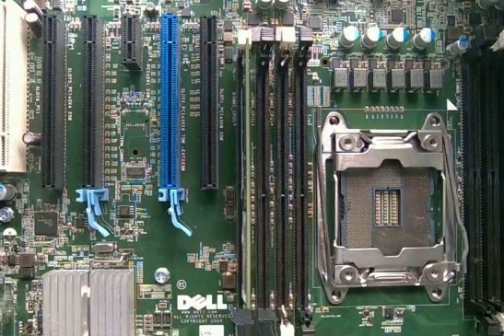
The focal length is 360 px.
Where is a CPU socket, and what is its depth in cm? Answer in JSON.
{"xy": [389, 201], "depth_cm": 19.8}
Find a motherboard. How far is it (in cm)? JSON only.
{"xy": [127, 133], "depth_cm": 19.6}
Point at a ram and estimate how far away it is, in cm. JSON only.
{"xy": [246, 169], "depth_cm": 19.3}
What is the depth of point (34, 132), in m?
0.194
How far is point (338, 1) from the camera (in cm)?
20.1
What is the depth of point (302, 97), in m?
0.197
